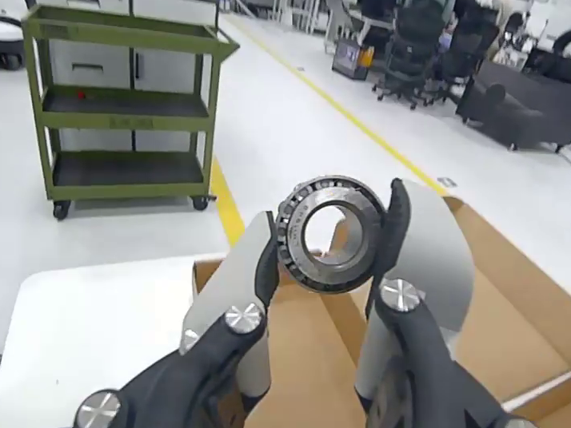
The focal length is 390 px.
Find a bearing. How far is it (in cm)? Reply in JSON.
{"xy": [292, 241], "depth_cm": 12.8}
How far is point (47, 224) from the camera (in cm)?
156.3
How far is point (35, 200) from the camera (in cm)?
167.4
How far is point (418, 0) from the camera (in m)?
3.488
